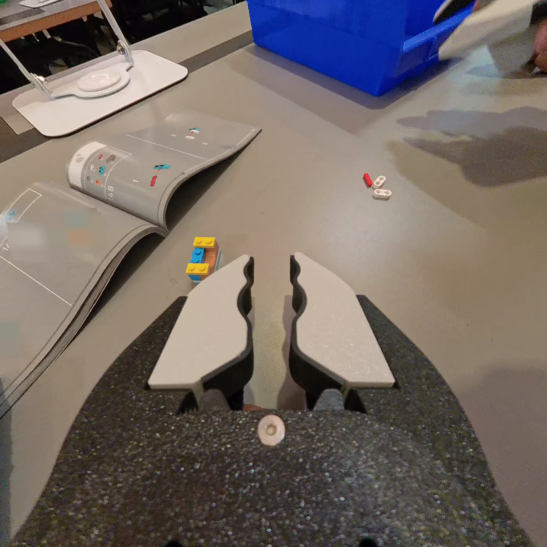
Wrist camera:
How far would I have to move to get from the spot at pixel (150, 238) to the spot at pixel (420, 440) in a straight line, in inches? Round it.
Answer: I'd say 9in.
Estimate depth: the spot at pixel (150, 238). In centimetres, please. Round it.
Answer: 21cm or so.
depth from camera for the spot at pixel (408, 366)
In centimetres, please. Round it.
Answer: Around 7cm.
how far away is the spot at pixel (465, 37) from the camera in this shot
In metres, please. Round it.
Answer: Around 0.18m.
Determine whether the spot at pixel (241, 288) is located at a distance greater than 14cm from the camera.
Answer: no
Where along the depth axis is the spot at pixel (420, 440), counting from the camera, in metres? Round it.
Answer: 0.05m from the camera.
